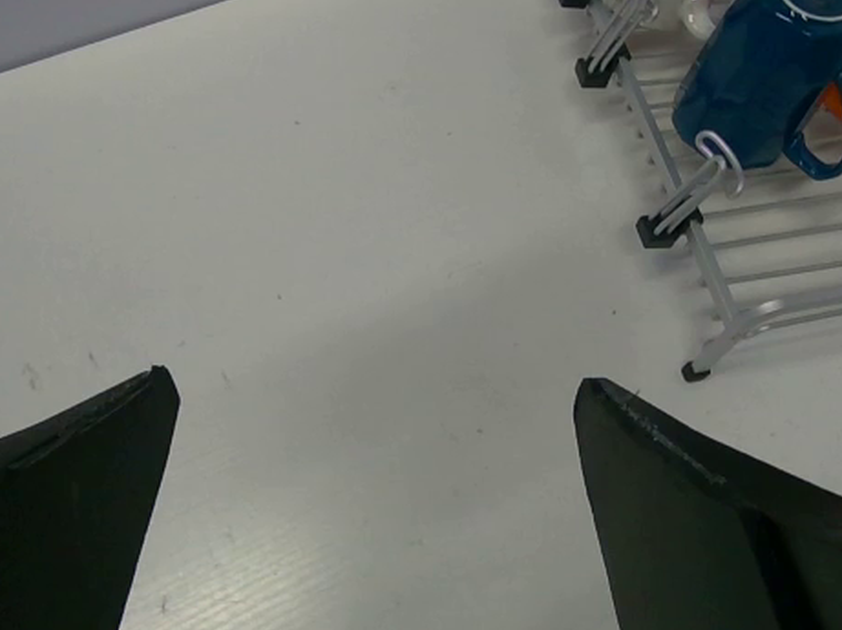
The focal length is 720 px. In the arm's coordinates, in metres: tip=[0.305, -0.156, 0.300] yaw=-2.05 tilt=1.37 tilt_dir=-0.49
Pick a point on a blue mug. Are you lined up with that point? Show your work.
Blue mug: pixel (782, 42)
Where the gripper would land if it went straight down: (372, 573)
Error right in the image ~ 0.224 m
Error up in the image ~ 0.266 m
Image right, in the arm's axes = (cos(yaw), sin(yaw)) = (cos(-2.05), sin(-2.05)) = (-0.461, -0.887)
Image up, in the arm's axes = (-sin(yaw), cos(yaw)) = (0.887, -0.461)
Move = error right * image right + error up * image up = 0.224 * (-0.461, -0.887) + 0.266 * (0.887, -0.461) = (0.133, -0.321) m
Goal = tip + move = (0.305, -0.156) + (0.133, -0.321) = (0.438, -0.477) m
Distance to move = sqrt(0.133**2 + (-0.321)**2) = 0.347 m
Lined up (within 0.02 m)? 0.347 >= 0.02, so no
